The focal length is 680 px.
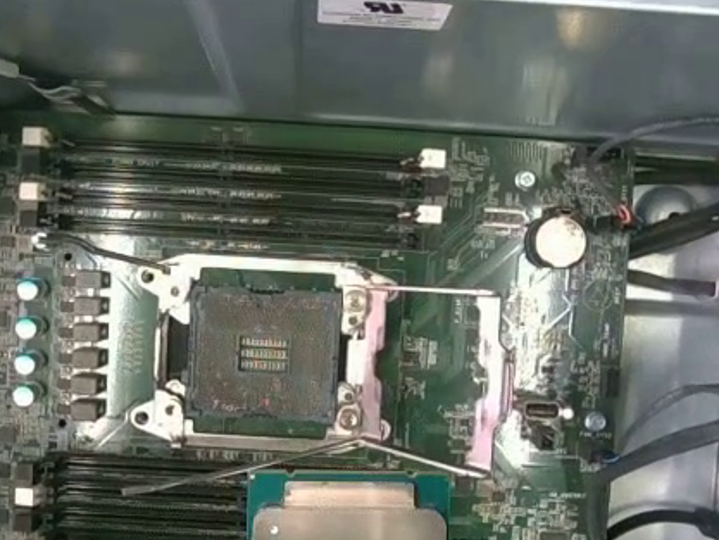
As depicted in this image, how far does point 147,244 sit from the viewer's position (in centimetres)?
26.6

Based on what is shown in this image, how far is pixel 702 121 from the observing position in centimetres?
24.1

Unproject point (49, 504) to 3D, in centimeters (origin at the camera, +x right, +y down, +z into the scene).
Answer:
(-12.1, 9.2, 25.3)

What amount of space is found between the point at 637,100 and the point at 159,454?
0.21 meters

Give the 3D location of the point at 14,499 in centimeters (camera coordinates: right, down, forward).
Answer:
(-13.9, 9.3, 26.1)

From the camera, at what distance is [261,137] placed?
0.27 metres

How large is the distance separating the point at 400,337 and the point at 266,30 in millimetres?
139

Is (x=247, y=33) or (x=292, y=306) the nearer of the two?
(x=247, y=33)

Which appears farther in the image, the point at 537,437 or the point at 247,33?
the point at 537,437

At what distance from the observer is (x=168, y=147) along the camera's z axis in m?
0.27

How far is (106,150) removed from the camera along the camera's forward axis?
264mm

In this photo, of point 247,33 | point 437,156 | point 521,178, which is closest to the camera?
point 247,33

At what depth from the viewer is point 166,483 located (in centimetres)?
26.5

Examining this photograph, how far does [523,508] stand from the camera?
28.0 cm

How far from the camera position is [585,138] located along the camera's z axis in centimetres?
27.9

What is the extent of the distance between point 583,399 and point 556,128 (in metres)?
0.11

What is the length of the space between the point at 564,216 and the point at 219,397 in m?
0.15

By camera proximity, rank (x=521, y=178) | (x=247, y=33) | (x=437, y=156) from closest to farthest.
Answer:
1. (x=247, y=33)
2. (x=437, y=156)
3. (x=521, y=178)

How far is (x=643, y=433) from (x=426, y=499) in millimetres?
183

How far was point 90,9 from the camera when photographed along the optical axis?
0.17 m

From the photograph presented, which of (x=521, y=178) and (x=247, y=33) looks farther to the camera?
(x=521, y=178)

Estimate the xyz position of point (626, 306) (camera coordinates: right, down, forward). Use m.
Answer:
(0.114, 0.016, 0.299)

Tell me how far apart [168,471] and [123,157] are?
0.415ft
